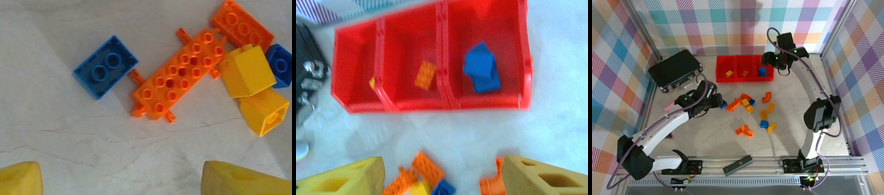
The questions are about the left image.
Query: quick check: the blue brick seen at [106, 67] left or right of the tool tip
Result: Left
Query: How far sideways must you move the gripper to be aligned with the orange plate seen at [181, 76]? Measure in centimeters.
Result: 5.7 centimetres to the right
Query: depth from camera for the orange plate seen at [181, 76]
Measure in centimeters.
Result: 27.4 centimetres
